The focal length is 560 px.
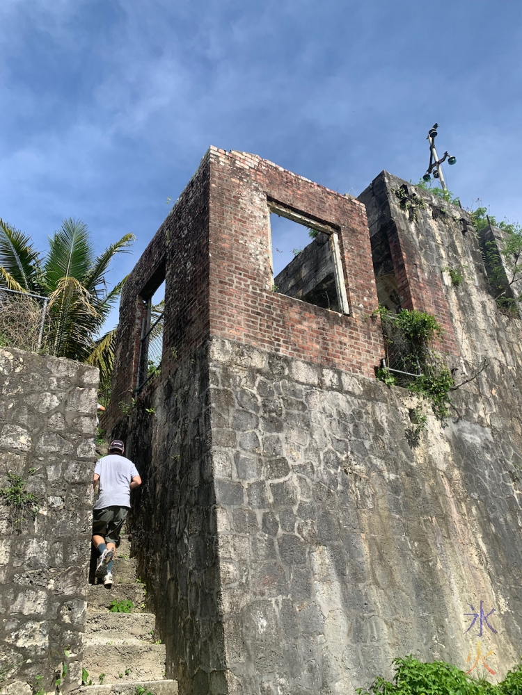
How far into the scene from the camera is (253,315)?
653cm

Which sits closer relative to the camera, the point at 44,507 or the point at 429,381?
the point at 44,507

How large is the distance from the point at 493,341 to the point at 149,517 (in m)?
6.16

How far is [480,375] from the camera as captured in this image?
28.0ft

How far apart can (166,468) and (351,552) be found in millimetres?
2194

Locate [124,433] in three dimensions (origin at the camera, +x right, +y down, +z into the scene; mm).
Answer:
(-1955, 1229, 8031)

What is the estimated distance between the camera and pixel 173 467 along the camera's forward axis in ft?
20.1

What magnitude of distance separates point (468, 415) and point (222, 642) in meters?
4.78

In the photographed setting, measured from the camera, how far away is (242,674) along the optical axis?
4562 millimetres

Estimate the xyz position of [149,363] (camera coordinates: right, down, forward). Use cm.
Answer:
(-173, 25, 869)

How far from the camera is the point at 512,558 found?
686cm

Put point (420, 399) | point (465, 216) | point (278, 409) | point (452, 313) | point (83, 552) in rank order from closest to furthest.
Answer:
point (83, 552)
point (278, 409)
point (420, 399)
point (452, 313)
point (465, 216)

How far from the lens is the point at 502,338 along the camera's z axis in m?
9.46

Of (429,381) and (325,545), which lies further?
(429,381)

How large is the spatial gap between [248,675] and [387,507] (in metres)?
2.39

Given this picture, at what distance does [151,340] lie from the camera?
29.4 feet

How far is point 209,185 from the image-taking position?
7152 mm

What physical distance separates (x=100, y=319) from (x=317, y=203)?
656 cm

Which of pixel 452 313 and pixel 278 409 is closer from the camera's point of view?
pixel 278 409

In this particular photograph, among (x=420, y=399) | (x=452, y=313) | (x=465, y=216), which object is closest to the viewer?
(x=420, y=399)

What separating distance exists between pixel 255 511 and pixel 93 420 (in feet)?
5.79

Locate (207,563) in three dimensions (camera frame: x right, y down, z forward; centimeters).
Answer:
(-49, 195, 507)

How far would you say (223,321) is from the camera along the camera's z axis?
6.29 m
